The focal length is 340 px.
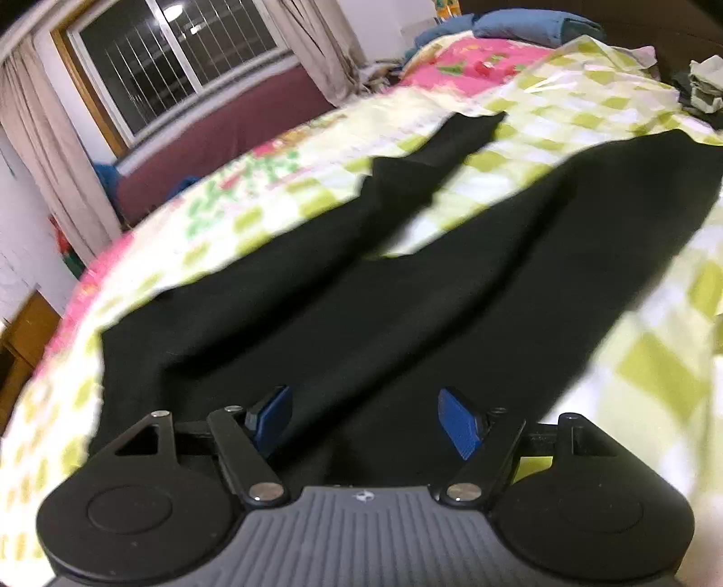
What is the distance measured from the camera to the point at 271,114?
68.02 inches

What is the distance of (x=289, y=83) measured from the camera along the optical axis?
5.421 feet

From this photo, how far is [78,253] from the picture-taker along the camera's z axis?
166.6 centimetres

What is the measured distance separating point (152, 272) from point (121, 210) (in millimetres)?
1804

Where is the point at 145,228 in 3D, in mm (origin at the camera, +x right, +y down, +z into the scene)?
(-789, -312, 1002)

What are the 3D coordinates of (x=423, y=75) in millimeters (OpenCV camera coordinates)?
(173, -705, 799)

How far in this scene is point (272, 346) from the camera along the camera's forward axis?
259 mm

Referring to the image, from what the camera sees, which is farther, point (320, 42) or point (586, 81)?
point (320, 42)

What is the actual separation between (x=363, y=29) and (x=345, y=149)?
1.83m

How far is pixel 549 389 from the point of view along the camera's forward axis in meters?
0.15

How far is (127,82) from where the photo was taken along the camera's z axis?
1.51m

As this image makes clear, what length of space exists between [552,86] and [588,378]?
0.65 meters

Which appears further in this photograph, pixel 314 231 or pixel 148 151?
pixel 148 151

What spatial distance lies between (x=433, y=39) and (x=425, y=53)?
3.86 inches

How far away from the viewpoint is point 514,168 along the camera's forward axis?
0.35 metres

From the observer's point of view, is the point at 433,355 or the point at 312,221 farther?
the point at 312,221

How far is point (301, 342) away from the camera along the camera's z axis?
0.819ft

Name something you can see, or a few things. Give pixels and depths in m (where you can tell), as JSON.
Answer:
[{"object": "pink flowered quilt", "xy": [475, 68], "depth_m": 0.646}, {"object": "bed", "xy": [655, 361]}]
